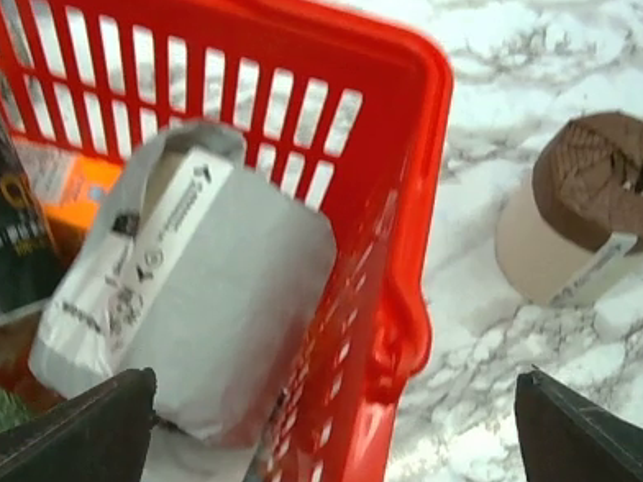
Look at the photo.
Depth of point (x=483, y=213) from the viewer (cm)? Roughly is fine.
About 54 cm.

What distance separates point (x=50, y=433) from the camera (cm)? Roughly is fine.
Estimated at 10 cm.

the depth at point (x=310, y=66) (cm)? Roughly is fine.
Roughly 29 cm from the viewpoint.

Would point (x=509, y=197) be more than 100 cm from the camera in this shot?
No.

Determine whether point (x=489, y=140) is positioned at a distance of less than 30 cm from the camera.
No.

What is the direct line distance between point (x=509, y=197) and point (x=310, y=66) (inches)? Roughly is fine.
About 12 in, straight-line.

